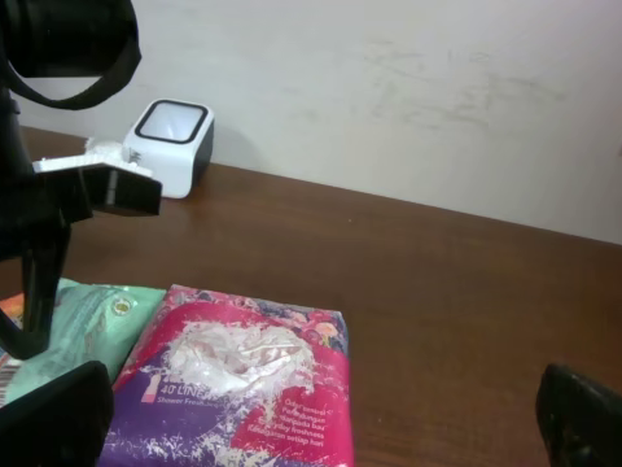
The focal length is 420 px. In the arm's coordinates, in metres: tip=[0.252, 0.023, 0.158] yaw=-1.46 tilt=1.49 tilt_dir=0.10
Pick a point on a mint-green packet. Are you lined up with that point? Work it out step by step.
Mint-green packet: at (103, 315)
Spot straight below the gripper: below the image
Gap right in the image ~ -0.127 m
Gap up in the image ~ 0.151 m
Image right, in the arm's axes = (cos(yaw), sin(yaw)) = (cos(-1.46), sin(-1.46)) = (0.111, -0.994)
Image up, in the arm's axes = (-sin(yaw), cos(yaw)) = (0.994, 0.111)
Move = gap right * image right + gap up * image up = -0.127 * (0.111, -0.994) + 0.151 * (0.994, 0.111) = (0.136, 0.143) m
New position = tip + move = (0.252, 0.023) + (0.136, 0.143) = (0.388, 0.166) m
Length of the move = sqrt(0.136**2 + 0.143**2) = 0.197 m
Lined up (within 0.02 m)? 0.197 >= 0.02, so no
